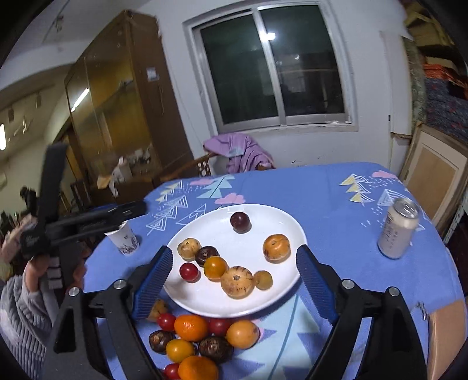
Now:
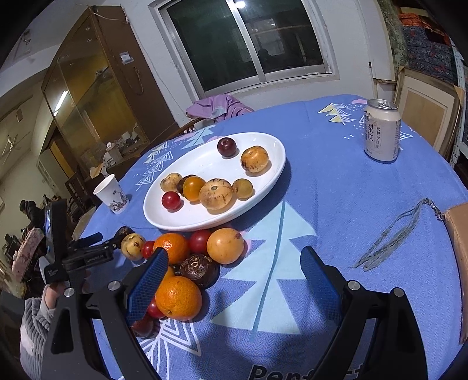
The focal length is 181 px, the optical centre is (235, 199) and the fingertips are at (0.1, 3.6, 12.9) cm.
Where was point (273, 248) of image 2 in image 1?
[282, 339]
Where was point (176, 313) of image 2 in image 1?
out of view
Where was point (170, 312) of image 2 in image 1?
out of view
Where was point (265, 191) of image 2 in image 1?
[283, 287]
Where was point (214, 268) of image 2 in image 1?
[230, 350]
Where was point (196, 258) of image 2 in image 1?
[215, 341]
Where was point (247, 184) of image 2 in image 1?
[268, 277]
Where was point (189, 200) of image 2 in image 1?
[207, 277]
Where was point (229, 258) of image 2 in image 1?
[245, 346]
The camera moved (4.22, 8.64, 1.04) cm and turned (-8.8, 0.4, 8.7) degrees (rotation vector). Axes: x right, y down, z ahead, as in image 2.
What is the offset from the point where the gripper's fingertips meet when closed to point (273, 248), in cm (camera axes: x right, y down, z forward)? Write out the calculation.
In image 1: (282, 339)
Lens distortion: too large to triangulate
Depth by eye ≈ 18.8 cm
Right of the camera ≈ 4.1 cm
Down from the camera ≈ 5.4 cm
From the fingertips = (right, down, depth) - fingertips = (4.1, 5.4, 18.8) - (0.1, 3.6, 12.9) = (4.0, 1.8, 5.9) cm
Between the fingers? no
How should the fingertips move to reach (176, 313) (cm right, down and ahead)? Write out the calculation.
In image 1: out of view, so can't triangulate
Depth by eye ≈ 13.4 cm
Right of the camera ≈ -5.4 cm
Down from the camera ≈ 10.3 cm
From the fingertips = (right, down, depth) - fingertips = (-5.4, 10.3, 13.4) - (0.1, 3.6, 12.9) = (-5.5, 6.7, 0.5) cm
Between the fingers? no
